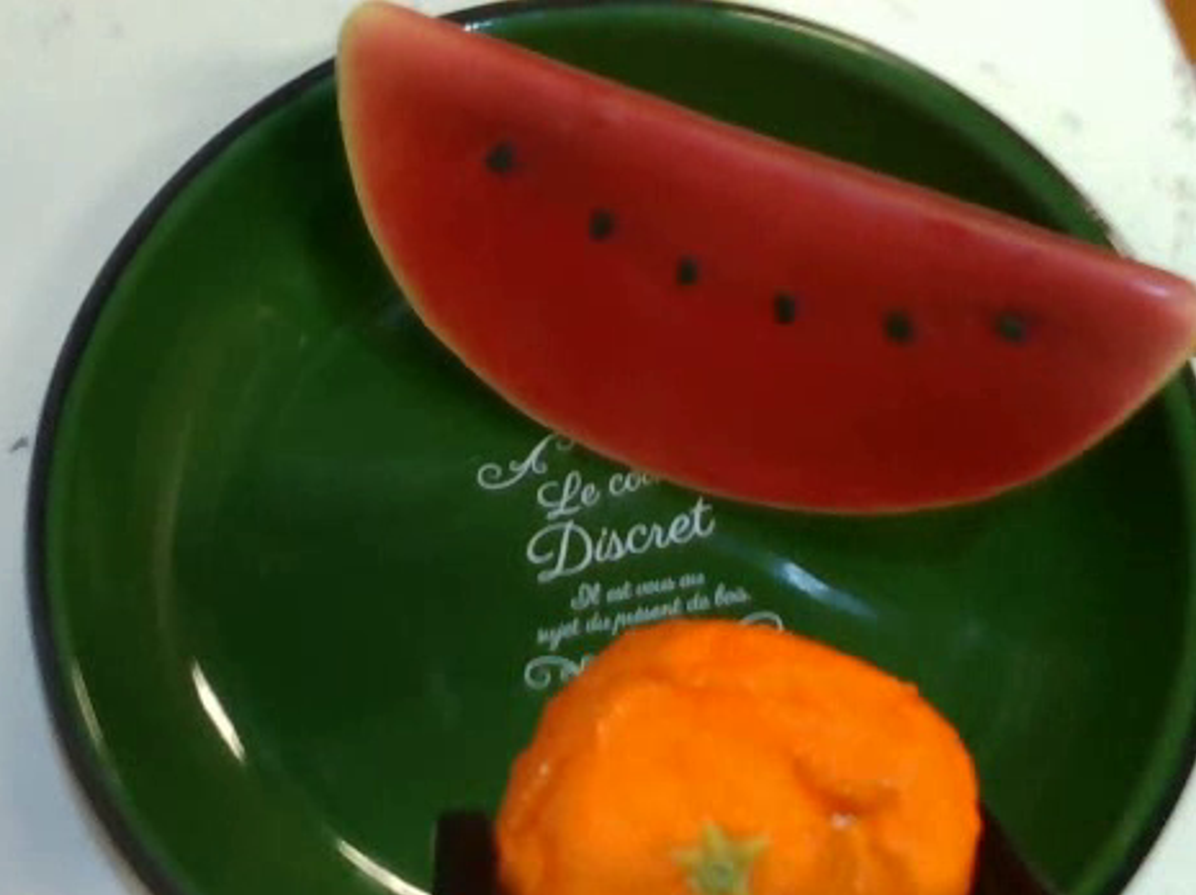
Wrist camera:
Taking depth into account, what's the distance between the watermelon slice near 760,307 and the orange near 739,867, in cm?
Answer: It's about 14.6 cm.
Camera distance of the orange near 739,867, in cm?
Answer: 15.3 cm from the camera.
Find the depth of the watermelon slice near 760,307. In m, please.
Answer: I'd say 0.273 m.
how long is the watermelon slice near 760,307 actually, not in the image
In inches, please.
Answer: Around 5.4 in, longest side.
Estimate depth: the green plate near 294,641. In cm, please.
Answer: Depth: 31.4 cm.
